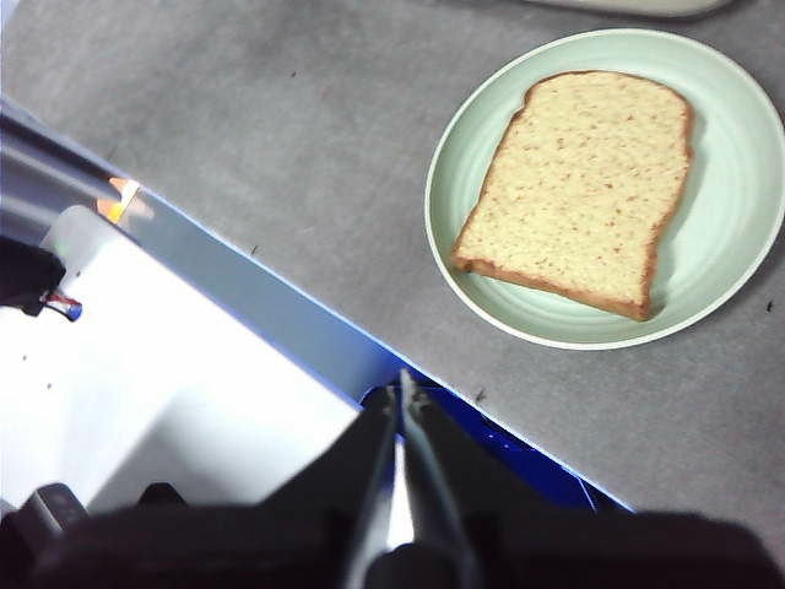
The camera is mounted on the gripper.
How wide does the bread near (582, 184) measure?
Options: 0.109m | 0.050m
0.109m
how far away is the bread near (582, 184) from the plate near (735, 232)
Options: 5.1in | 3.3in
3.3in
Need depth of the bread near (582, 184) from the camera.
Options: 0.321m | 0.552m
0.321m
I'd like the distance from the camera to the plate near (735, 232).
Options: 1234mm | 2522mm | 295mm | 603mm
295mm
